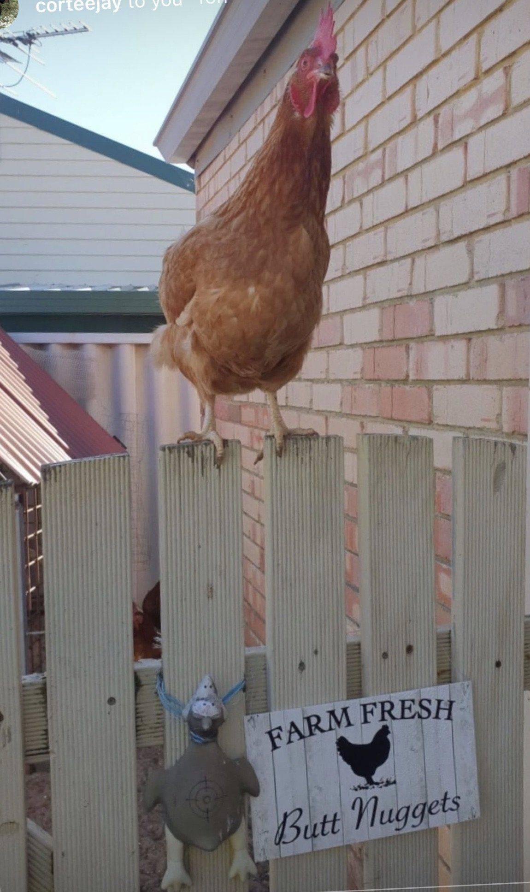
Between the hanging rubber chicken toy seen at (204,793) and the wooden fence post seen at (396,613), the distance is 283 mm.
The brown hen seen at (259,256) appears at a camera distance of 1010 mm.
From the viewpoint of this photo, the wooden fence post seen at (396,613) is 1054 mm away.
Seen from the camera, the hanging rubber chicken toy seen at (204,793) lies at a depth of 956 mm.
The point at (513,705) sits 1097 mm from the camera.
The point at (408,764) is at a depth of 1038 mm.
